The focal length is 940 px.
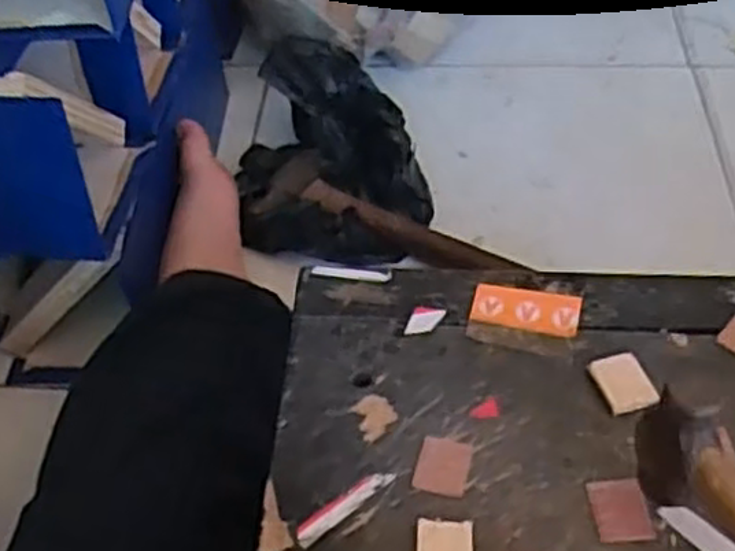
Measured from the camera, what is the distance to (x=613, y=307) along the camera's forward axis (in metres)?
0.411

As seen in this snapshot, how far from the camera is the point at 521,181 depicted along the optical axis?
0.789 metres

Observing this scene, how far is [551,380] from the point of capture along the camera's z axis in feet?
1.253

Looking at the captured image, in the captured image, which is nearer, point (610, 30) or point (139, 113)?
point (139, 113)

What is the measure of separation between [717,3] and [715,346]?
2.213 feet

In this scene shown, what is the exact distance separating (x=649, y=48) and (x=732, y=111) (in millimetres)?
114

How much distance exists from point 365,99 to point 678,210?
0.885 ft

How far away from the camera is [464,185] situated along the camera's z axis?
787 mm

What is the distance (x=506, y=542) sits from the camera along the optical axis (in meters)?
0.336

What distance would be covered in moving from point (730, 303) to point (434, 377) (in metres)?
0.134

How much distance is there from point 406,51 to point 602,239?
0.256 meters

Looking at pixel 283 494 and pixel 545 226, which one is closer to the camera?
pixel 283 494

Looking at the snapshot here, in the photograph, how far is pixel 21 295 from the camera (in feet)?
2.232

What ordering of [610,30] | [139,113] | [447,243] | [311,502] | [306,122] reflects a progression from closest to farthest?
[311,502] → [139,113] → [447,243] → [306,122] → [610,30]

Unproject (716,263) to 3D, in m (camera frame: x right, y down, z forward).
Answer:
(0.260, -0.009, 0.705)

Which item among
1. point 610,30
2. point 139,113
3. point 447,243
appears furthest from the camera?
point 610,30

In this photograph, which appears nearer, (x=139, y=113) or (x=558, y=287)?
(x=558, y=287)

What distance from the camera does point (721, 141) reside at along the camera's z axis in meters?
0.810

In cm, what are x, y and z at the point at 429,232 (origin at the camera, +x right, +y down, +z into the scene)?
(4.8, -3.3, 72.3)

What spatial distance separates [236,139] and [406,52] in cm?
17.5

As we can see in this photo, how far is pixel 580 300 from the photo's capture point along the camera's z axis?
1.337ft

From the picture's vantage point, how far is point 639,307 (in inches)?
16.11

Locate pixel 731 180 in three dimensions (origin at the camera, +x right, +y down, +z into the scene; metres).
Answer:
(0.298, -0.078, 0.775)
